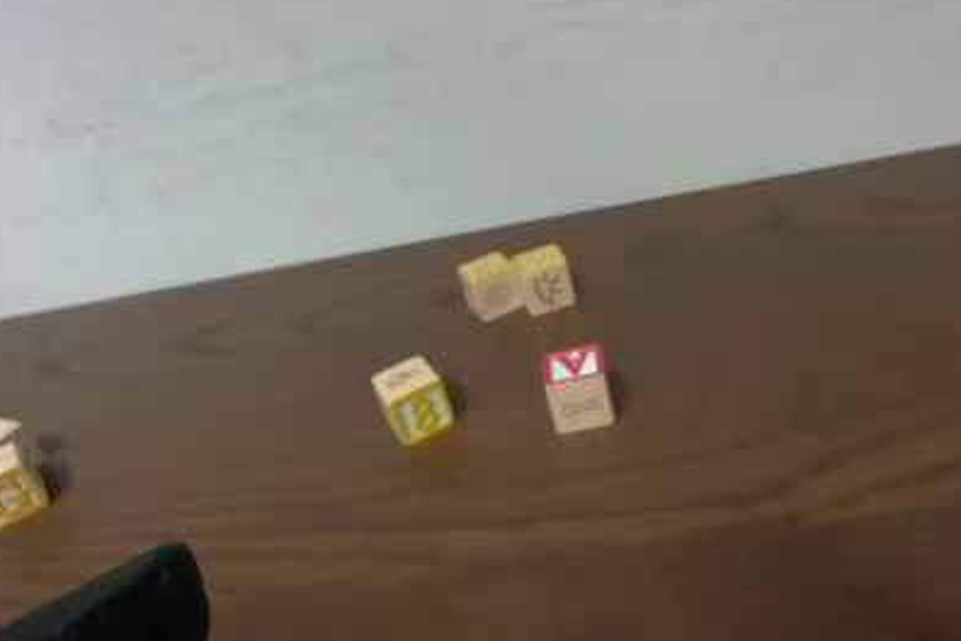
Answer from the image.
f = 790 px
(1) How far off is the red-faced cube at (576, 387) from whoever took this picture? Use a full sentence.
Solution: In this image, the depth of the red-faced cube at (576, 387) is roughly 37.3cm.
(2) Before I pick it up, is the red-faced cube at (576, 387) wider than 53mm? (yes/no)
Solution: No
